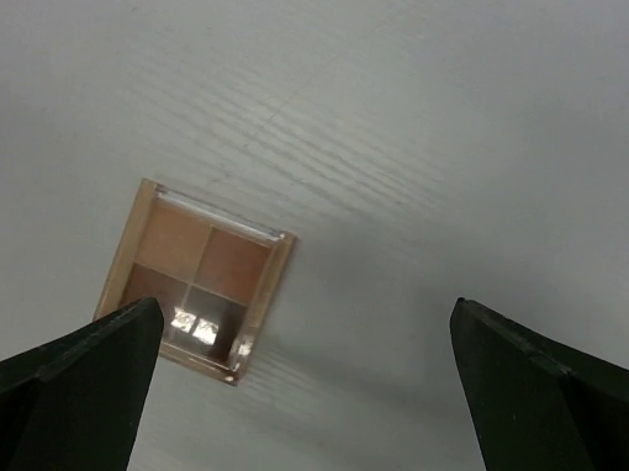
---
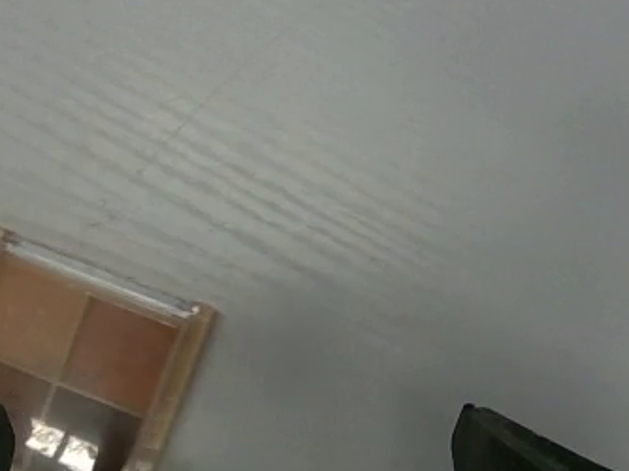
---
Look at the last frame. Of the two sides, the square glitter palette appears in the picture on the left.
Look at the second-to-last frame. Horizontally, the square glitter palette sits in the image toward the left.
